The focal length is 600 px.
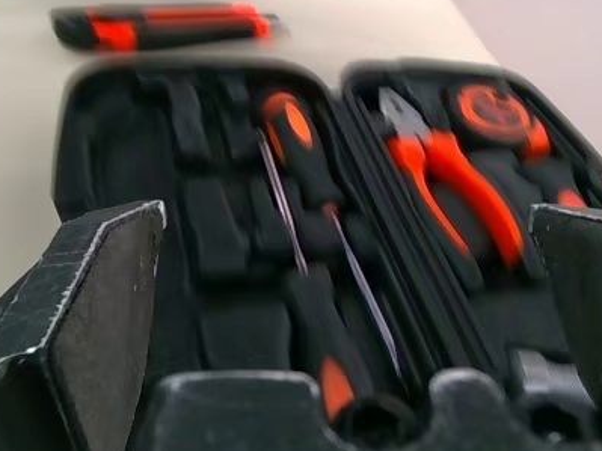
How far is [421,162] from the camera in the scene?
0.306 m

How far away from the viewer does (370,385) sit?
214mm

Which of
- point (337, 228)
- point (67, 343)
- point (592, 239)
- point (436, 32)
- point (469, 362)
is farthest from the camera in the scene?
point (436, 32)

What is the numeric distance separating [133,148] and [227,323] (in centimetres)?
11.4

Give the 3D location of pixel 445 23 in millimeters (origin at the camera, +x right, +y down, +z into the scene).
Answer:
(123, -171, 494)

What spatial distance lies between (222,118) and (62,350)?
0.868ft

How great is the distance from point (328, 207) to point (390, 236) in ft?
0.104

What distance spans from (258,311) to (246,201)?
6.4 cm

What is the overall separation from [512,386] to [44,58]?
0.306 metres

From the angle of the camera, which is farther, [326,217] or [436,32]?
[436,32]

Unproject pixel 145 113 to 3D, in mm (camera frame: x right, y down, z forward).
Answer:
(-81, -59, 312)

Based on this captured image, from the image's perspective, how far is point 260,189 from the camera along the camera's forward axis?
278mm

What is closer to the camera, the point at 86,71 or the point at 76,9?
the point at 86,71

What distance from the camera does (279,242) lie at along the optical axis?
0.256 m

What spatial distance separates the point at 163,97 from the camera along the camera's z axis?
317 mm

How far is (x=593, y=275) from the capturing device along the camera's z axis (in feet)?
0.274

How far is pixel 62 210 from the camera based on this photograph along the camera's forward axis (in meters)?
0.239

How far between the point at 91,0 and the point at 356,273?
0.280 metres

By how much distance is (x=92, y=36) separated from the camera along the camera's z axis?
0.355 metres

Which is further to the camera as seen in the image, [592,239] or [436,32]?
[436,32]

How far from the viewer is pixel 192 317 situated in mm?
233

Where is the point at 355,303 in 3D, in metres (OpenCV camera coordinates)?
(0.023, 0.032, 0.250)

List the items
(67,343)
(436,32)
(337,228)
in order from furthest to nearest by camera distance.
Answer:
1. (436,32)
2. (337,228)
3. (67,343)
